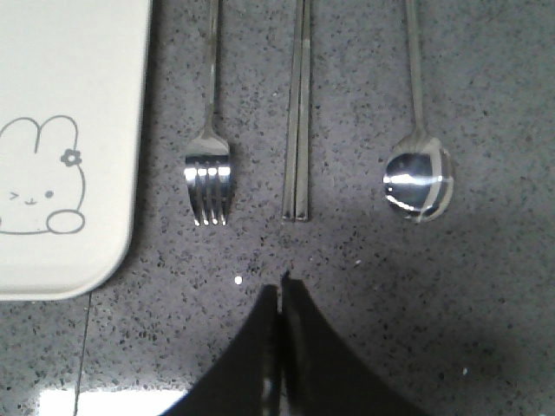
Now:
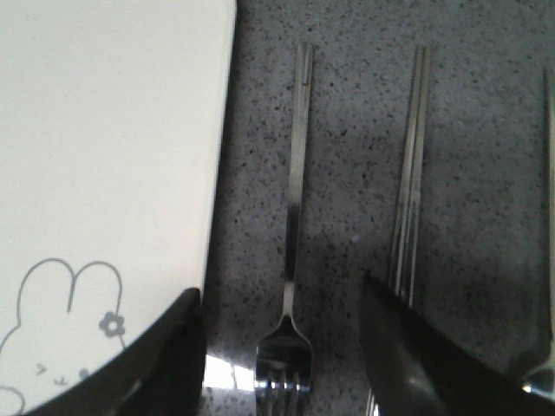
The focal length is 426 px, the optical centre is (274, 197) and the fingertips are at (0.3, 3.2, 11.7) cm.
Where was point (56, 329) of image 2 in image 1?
[26, 166]
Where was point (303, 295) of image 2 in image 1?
[225, 124]
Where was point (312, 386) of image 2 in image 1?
[235, 182]
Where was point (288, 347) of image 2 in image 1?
[211, 152]
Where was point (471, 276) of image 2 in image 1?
[355, 95]
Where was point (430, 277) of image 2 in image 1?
[324, 100]
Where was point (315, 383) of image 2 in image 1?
[238, 181]
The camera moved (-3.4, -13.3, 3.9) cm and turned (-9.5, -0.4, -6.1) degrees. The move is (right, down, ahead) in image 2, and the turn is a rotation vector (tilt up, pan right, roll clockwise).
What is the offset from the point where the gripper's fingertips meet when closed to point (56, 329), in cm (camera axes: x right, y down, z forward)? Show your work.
In image 1: (26, 166)
Lens distortion: small
Corrected for the turn = (26, 166) rotated by (9.5, 0.4, 6.1) degrees = (31, 67)
Parallax in y = 67 - 329 = -262 px
Pixels from centre = 67 - 197 = -130 px
Depth = (focal length · move down - pixels from centre · move ahead) / parallax = (426 · (-13.3) - (-130) · 3.9) / (-262) = (-5665.8 - (-507)) / (-262) = -5158.8 / (-262) = 19.7 cm
Right of the camera = (x - centre x) · depth / focal length = (56 - 274) · 19.7 / 426 = -10.1 cm
Down from the camera = (y - centre y) · depth / focal length = (329 - 197) · 19.7 / 426 = 6.1 cm
Offset = (right, down, depth) - fingertips = (-10.1, 6.1, 19.7) - (0.3, 3.2, 11.7) = (-10.4, 2.9, 8.0) cm
Between the fingers? no
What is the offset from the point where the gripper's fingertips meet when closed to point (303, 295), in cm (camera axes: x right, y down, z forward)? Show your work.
In image 1: (225, 124)
Lens distortion: small
Corrected for the turn = (225, 124) rotated by (9.5, 0.4, 6.1) degrees = (238, 44)
Parallax in y = 44 - 295 = -251 px
Pixels from centre = 44 - 197 = -153 px
Depth = (focal length · move down - pixels from centre · move ahead) / parallax = (426 · (-13.3) - (-153) · 3.9) / (-251) = (-5665.8 - (-596.7)) / (-251) = -5069.1 / (-251) = 20.2 cm
Right of the camera = (x - centre x) · depth / focal length = (303 - 274) · 20.2 / 426 = 1.4 cm
Down from the camera = (y - centre y) · depth / focal length = (295 - 197) · 20.2 / 426 = 4.6 cm
Offset = (right, down, depth) - fingertips = (1.4, 4.6, 20.2) - (0.3, 3.2, 11.7) = (1.1, 1.4, 8.5) cm
Between the fingers? no
